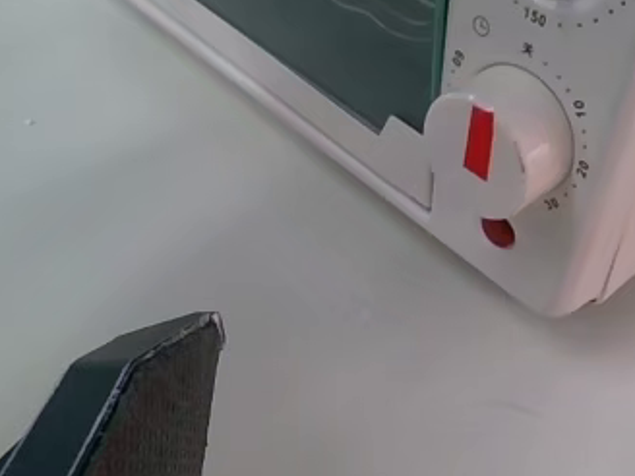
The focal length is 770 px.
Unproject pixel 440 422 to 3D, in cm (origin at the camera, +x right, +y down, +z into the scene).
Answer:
(3.9, 5.9, 23.8)

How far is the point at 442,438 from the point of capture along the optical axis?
0.234m

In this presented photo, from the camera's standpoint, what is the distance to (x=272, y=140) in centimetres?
34.1

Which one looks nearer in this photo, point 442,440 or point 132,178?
point 442,440

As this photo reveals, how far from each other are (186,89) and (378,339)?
172mm

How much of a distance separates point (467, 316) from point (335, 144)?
80 millimetres

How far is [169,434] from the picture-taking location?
8.2cm

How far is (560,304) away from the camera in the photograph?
0.747ft

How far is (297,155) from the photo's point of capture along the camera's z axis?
333 millimetres

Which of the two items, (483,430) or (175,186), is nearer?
(483,430)

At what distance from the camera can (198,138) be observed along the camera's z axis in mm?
346

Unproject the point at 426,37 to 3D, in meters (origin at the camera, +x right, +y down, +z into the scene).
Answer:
(0.032, -0.058, 0.224)

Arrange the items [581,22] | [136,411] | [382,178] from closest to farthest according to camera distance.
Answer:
[136,411], [581,22], [382,178]

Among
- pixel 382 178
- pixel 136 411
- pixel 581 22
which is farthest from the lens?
pixel 382 178

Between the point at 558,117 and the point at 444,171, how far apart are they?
38 mm

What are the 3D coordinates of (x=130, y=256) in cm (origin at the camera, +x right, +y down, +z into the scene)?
(-7.0, 0.7, 29.7)

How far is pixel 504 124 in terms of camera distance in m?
0.194

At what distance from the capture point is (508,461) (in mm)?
227

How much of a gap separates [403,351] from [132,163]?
0.151m

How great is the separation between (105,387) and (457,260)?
223 millimetres

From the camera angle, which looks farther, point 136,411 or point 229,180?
point 229,180

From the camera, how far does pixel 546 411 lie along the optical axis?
9.42 inches

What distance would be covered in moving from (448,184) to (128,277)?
0.435 feet
